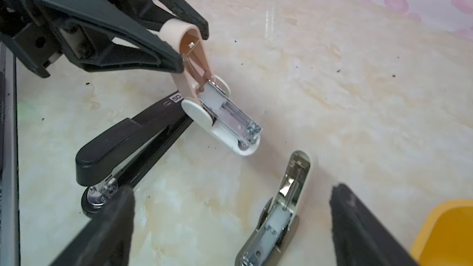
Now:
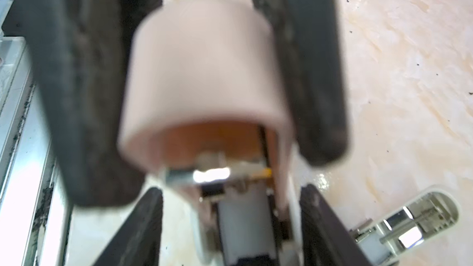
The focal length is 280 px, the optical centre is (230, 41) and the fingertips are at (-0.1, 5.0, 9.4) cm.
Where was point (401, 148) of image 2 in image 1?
[295, 135]
